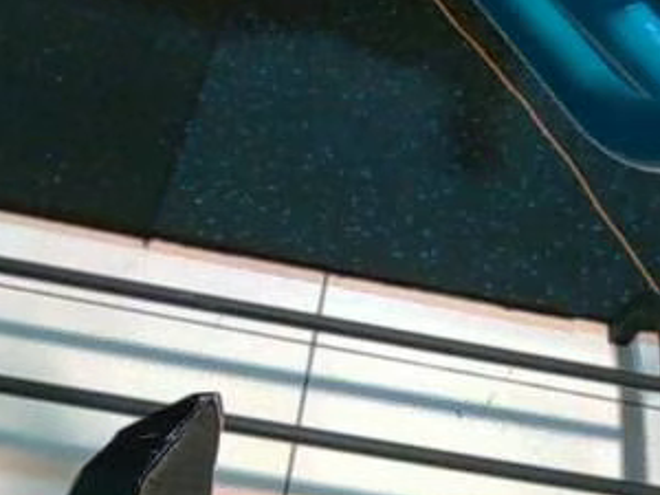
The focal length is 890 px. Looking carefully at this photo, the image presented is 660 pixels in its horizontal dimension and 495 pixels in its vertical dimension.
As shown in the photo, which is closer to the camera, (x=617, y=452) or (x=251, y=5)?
(x=617, y=452)

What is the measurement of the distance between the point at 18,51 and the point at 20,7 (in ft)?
0.245

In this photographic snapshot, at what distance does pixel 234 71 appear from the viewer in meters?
1.057

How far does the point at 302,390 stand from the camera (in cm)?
81.5

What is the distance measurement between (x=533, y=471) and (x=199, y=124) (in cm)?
51.7

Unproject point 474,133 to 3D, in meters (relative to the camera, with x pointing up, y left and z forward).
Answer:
(0.132, -0.168, 1.039)

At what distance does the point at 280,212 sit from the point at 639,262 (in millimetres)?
384

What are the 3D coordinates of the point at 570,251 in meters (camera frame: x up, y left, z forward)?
(-0.005, -0.257, 0.940)

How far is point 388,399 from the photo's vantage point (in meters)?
0.823

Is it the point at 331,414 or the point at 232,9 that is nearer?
the point at 331,414

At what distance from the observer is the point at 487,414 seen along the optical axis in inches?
32.71

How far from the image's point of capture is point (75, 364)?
801 millimetres

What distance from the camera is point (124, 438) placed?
0.096 metres

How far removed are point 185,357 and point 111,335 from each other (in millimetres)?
69

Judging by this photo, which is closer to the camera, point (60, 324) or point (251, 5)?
point (60, 324)

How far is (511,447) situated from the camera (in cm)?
81.6

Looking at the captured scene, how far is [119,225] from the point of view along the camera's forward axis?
901 mm

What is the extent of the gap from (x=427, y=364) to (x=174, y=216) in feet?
0.960

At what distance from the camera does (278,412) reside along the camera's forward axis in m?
0.801

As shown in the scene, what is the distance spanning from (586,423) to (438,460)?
7.13 inches

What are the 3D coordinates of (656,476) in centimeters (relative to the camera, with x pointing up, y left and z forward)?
(-21.7, -30.9, 81.2)
